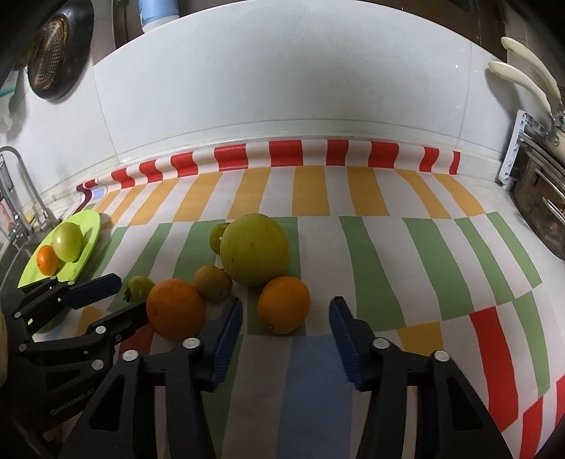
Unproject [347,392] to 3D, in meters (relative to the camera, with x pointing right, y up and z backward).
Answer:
(0.036, -0.087, -0.101)

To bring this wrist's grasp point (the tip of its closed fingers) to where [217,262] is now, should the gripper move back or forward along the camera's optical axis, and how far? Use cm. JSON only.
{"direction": "forward", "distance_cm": 4.7}

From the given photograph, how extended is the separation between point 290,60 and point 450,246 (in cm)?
27.7

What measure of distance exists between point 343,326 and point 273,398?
6.3 centimetres

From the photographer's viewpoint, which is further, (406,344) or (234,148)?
(234,148)

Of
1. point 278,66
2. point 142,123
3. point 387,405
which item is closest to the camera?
point 387,405

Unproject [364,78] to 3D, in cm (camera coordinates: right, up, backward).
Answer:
(10.1, 21.1, -20.8)

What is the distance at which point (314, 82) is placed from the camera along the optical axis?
8.63 inches

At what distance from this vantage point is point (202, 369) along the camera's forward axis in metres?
0.07

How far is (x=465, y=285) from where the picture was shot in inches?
5.41

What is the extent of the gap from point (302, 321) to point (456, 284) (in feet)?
0.45

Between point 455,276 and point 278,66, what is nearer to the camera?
point 455,276

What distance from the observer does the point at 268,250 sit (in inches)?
5.18

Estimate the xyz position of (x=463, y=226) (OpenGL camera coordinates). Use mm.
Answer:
(200, 19, -184)

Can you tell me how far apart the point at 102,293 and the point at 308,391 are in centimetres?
17.2

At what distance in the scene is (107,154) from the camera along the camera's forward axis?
0.905 feet

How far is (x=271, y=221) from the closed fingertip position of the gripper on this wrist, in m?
0.05

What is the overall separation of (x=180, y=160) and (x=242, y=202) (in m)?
0.13

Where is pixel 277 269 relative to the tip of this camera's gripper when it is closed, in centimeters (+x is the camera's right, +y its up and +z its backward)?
(-0.6, 2.0, -0.6)

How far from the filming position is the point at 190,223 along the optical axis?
21.5 cm

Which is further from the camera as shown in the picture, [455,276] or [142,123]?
[142,123]

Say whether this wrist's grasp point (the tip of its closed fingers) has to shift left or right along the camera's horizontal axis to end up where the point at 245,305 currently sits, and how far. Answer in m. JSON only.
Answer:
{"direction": "left", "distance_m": 0.029}

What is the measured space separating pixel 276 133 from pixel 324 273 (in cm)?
20.6

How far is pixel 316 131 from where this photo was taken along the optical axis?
26.4cm

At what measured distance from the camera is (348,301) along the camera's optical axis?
14.4 cm

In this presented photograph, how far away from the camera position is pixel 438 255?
16.4 centimetres

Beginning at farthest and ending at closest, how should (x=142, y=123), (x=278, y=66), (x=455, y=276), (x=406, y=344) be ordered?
(x=142, y=123) → (x=278, y=66) → (x=455, y=276) → (x=406, y=344)
